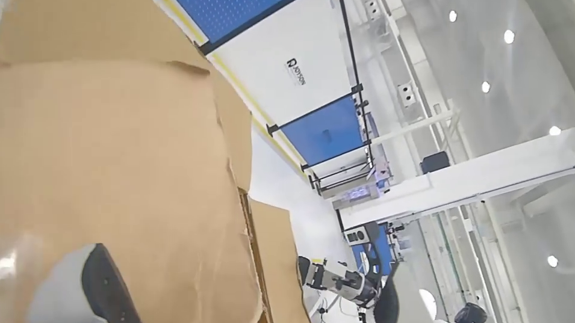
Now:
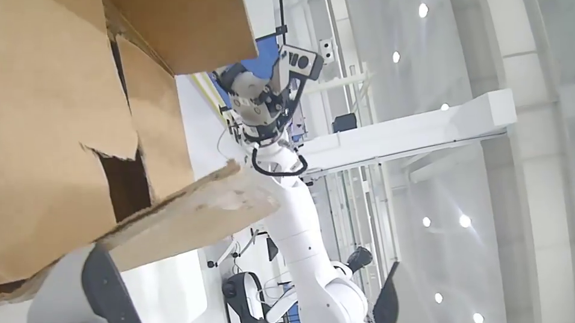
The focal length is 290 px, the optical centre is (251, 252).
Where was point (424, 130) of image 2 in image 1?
[533, 158]
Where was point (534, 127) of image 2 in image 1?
out of view
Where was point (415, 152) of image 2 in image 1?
[525, 184]
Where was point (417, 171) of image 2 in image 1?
[532, 203]
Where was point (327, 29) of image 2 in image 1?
[404, 74]
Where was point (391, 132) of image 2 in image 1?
[493, 165]
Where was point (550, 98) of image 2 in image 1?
out of view
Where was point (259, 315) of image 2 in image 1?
out of view
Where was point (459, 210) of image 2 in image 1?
out of view
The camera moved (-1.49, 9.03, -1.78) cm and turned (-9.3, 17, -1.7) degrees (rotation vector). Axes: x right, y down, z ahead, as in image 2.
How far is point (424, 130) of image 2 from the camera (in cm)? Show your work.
In image 1: (533, 158)
Lens distortion: too large to triangulate
Depth ≈ 549.2 cm
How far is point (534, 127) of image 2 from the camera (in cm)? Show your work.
In image 1: out of view, so can't triangulate
Depth ≈ 487.8 cm
